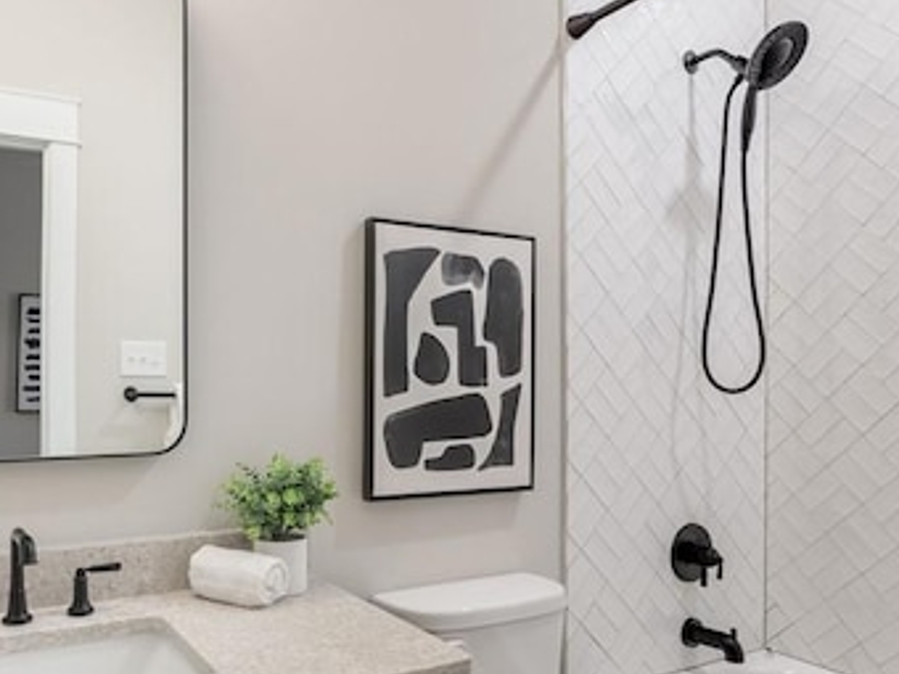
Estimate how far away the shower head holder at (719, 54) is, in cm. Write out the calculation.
Endpoints: (682, 59), (750, 64)
Physical size ~ 18.6 cm
Size in pixels = sqrt((750 - 682)**2 + (64 - 59)**2) = 68 px
Focal length ~ 800 px
Depth = focal length * physical size / size in pixels = 800 * 18.6 / 68 = 218.8 cm
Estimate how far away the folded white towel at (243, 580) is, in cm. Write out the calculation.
Endpoints: (186, 569), (288, 585)
Physical size ~ 18.5 cm
Size in pixels = sqrt((288 - 186)**2 + (585 - 569)**2) = 103 px
Depth = focal length * physical size / size in pixels = 800 * 18.5 / 103 = 143.7 cm
